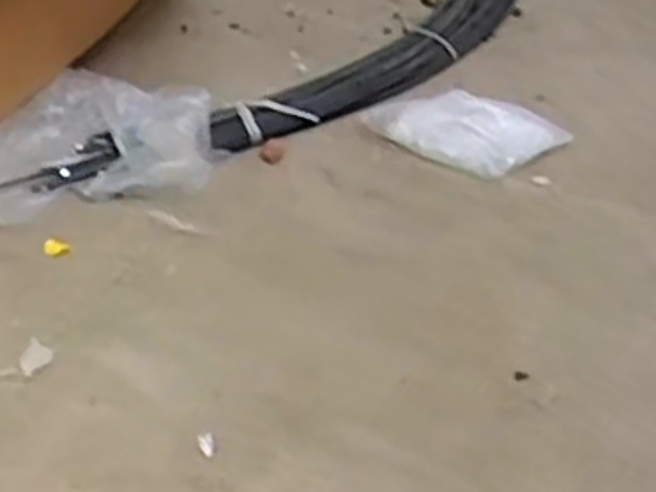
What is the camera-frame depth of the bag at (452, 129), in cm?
126.8
